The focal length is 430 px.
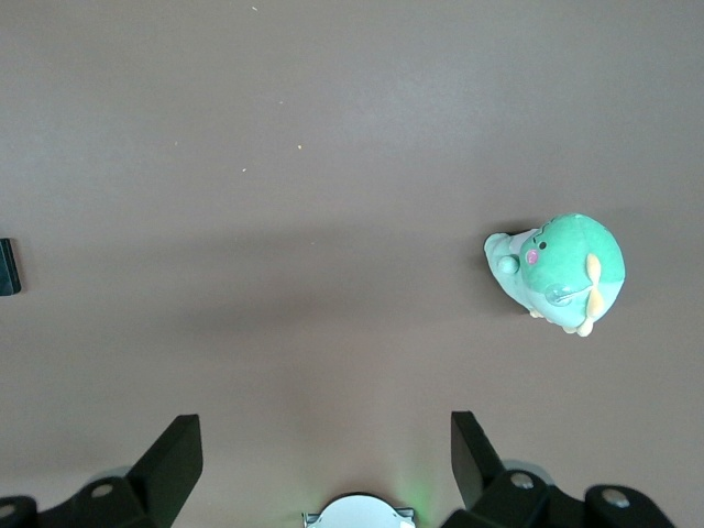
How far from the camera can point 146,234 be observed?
1.987 feet

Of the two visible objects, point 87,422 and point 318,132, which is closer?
point 318,132

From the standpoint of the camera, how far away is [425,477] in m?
0.69

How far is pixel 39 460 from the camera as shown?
70.3 centimetres

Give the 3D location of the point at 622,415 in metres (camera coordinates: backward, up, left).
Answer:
(-0.656, -0.233, -0.416)

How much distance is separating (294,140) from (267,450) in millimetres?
486

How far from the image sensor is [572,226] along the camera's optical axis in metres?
0.43

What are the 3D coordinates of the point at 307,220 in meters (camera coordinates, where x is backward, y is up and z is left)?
(-0.595, 0.063, 0.066)

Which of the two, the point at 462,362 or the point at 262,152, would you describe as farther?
the point at 462,362

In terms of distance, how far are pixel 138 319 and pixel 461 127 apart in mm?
542

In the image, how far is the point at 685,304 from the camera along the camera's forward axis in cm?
61.0

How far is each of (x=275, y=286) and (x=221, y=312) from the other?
0.09 metres

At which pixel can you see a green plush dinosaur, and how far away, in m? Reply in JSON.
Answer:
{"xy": [558, 270], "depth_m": 0.432}

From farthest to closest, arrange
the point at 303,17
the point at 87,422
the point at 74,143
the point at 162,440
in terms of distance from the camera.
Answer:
the point at 87,422, the point at 74,143, the point at 303,17, the point at 162,440

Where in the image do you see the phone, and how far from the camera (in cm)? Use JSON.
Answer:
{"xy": [7, 267], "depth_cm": 60.4}

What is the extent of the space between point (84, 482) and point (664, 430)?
95.0cm

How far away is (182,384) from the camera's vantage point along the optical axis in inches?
26.05

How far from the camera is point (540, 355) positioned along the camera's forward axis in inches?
25.02

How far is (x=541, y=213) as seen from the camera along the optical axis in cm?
58.5
